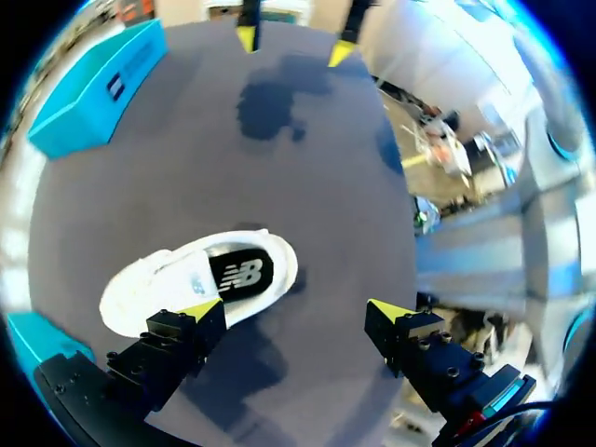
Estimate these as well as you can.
What's the depth of the point at <183, 104> in this frame? Give it in cm. No need to be exact. Answer: It's about 29 centimeters away.
Distance of the point at <417, 86> from the lens? Give it in cm. No need to be exact. Answer: Depth: 153 centimeters.
what is distance of the dark insole @ <239, 275> to the camera
Give it in cm. No need to be exact. Answer: Depth: 22 centimeters.
Need depth of the point at <389, 342> from the camera. Give it in cm. No need to be exact. Answer: That's 7 centimeters.
Can you estimate how far the point at <183, 104> is from the dark insole @ <239, 275>? Give it in cm. No need to be exact. Answer: Roughly 35 centimeters in a straight line.
Depth of the point at <388, 338> from the viewer? Give it in cm. No need to be exact. Answer: 7 centimeters.
What's the distance to the point at <244, 191> from the camera position? Give it in cm. No need to be exact. Answer: The camera is 29 centimeters from the point at <244, 191>.
